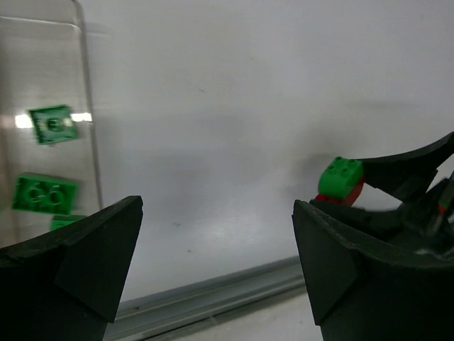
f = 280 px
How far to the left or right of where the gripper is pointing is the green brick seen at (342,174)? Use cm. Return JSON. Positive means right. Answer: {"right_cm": 13.1}
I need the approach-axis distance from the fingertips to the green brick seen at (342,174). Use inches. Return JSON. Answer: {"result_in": 4.3}
